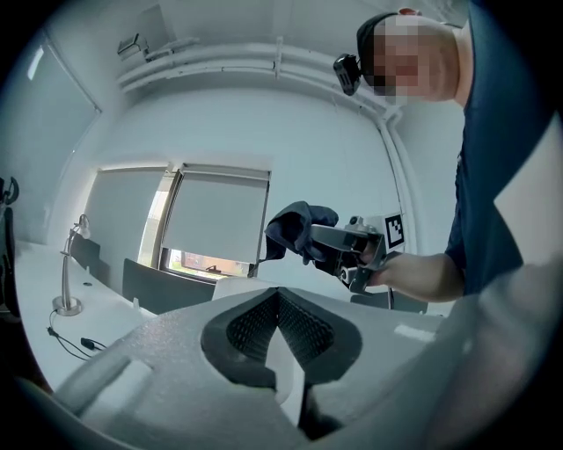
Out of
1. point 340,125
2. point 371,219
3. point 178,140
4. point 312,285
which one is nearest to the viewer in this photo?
point 371,219

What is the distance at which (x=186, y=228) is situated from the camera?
0.826 m

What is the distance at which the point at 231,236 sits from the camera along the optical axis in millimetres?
849

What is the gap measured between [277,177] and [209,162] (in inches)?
22.11

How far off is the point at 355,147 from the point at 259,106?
90.6cm

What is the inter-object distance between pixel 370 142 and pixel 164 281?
187.8 centimetres

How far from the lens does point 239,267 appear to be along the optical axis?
1.149 metres

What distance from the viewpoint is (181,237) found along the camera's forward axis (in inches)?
31.84

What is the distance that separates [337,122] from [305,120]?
1.093 ft

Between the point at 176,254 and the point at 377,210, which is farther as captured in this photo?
the point at 176,254

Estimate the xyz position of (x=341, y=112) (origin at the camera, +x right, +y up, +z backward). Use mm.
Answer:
(642, 1180, -1078)

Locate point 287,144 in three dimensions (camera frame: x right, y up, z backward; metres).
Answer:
(0.046, 0.559, -0.852)

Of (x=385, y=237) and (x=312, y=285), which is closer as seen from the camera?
(x=385, y=237)

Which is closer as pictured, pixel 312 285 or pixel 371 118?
pixel 312 285

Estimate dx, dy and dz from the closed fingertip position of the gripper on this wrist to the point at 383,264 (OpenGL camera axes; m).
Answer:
(0.158, -0.011, -0.067)

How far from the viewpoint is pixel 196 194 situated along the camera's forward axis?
0.887 meters

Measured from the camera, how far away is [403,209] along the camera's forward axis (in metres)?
0.873

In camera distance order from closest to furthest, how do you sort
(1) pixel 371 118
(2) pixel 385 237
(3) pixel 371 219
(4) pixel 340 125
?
(2) pixel 385 237
(3) pixel 371 219
(4) pixel 340 125
(1) pixel 371 118

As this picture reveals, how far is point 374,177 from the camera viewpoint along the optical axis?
91.0 centimetres

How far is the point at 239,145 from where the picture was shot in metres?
0.805

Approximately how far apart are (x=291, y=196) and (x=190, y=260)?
1.114 m

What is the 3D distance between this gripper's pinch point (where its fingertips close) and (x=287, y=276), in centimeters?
59.1

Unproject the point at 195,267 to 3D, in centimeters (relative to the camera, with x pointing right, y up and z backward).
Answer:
(-79.7, -41.3, -109.4)

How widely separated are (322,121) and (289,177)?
2.362ft

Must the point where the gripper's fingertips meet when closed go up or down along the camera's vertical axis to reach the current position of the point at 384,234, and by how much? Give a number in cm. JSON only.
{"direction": "up", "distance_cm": 3.7}

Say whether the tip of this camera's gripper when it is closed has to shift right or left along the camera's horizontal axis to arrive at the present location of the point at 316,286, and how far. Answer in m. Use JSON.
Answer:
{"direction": "right", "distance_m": 0.184}

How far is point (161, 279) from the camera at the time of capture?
507 millimetres
